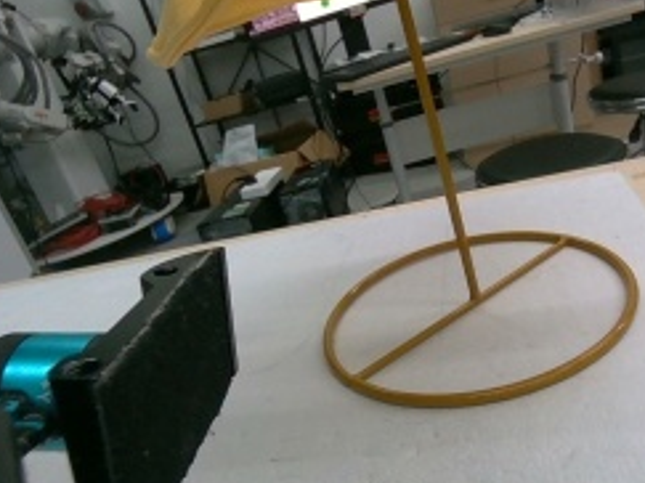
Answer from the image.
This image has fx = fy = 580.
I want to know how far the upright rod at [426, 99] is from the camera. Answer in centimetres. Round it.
26 cm.
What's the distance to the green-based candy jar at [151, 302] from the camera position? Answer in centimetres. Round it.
I can't spot any green-based candy jar.
